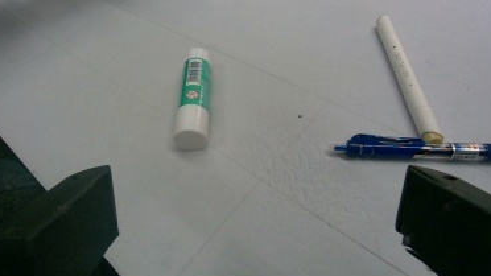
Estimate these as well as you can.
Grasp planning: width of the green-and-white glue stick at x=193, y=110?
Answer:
My estimate is 2.2 centimeters.
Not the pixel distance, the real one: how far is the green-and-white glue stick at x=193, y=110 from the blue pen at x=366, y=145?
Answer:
I get 12.7 centimeters.
